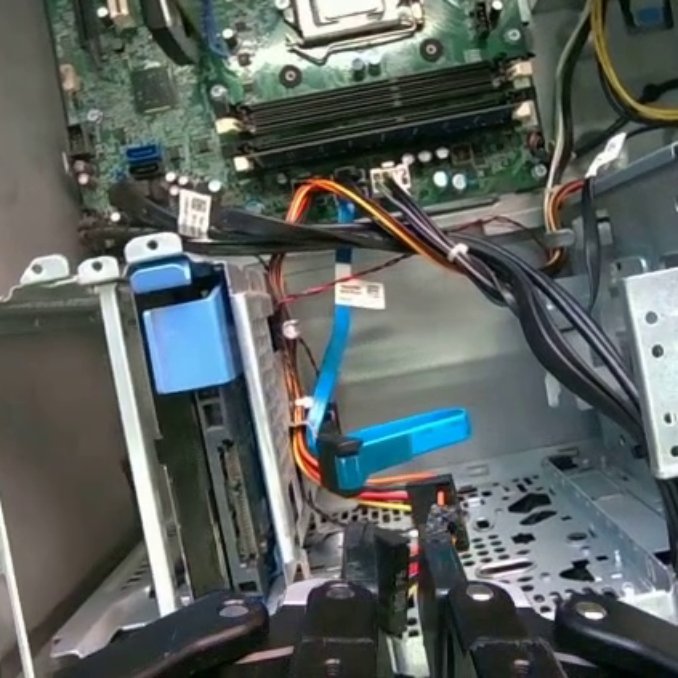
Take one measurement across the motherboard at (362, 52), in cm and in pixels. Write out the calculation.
True size ≈ 24.3 cm
Edges: (60, 66), (527, 45)
Size in the image = √((527 - 60)² + (66 - 45)²) = 467 px
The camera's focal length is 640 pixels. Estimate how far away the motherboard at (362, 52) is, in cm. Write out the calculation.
Distance from the camera = focal length × true size / size in the image = 640 × 24.3 / 467 = 33.3 cm
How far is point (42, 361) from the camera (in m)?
0.27
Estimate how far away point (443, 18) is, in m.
0.33
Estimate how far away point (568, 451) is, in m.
0.34
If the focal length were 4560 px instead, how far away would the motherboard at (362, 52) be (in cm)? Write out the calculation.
Distance from the camera = focal length × true size / size in the image = 4560 × 24.3 / 467 = 237.3 cm
